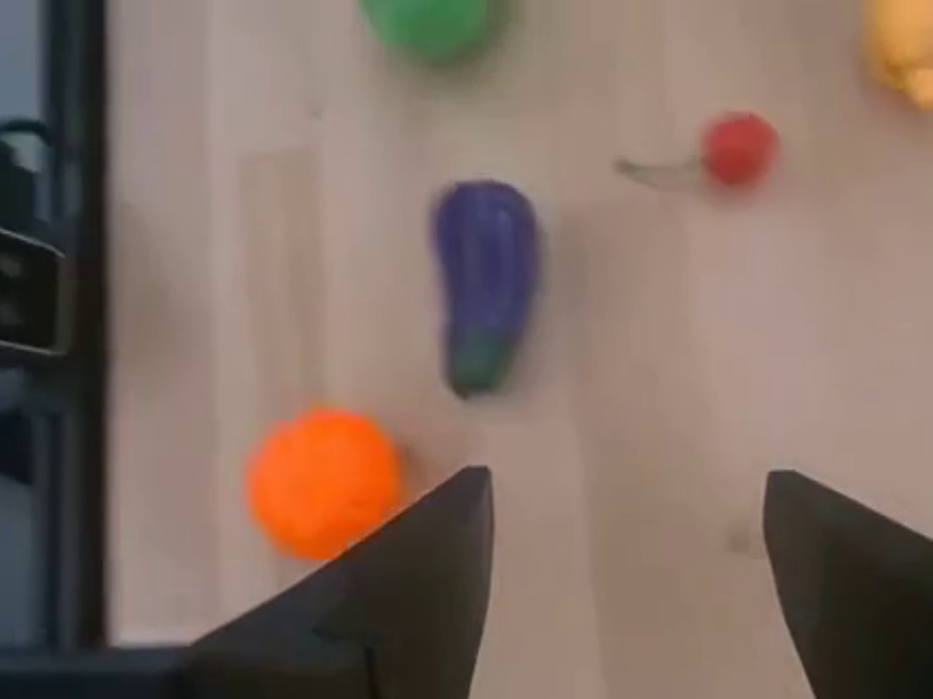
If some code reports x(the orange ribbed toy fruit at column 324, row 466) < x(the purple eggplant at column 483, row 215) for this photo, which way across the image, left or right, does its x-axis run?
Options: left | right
right

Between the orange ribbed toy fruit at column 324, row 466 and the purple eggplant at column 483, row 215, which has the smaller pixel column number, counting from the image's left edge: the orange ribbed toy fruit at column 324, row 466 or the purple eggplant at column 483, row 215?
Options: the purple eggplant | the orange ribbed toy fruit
the orange ribbed toy fruit

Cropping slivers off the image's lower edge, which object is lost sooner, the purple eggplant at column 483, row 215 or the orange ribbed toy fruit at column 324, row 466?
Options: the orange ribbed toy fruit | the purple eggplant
the orange ribbed toy fruit

